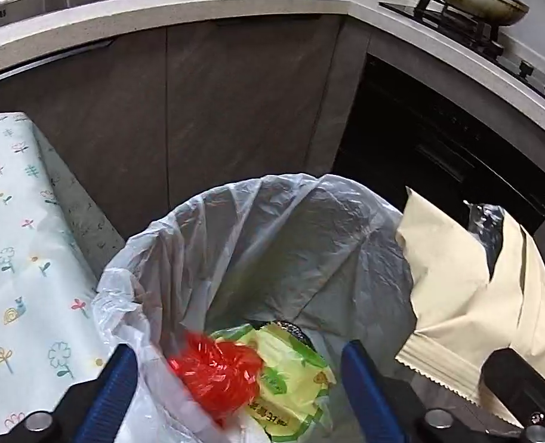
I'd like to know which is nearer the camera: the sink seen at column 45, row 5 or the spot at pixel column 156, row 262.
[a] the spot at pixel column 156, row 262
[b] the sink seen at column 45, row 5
[a] the spot at pixel column 156, row 262
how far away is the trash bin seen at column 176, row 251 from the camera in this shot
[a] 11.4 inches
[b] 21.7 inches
[a] 11.4 inches
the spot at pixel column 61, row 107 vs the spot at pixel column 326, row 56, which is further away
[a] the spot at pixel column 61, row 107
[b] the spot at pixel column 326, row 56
[b] the spot at pixel column 326, row 56
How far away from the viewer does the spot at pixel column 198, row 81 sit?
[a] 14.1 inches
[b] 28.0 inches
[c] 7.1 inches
[b] 28.0 inches
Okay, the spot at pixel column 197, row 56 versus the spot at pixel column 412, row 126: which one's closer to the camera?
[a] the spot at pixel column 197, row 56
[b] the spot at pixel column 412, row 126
[a] the spot at pixel column 197, row 56
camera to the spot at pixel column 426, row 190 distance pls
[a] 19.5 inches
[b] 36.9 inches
[b] 36.9 inches
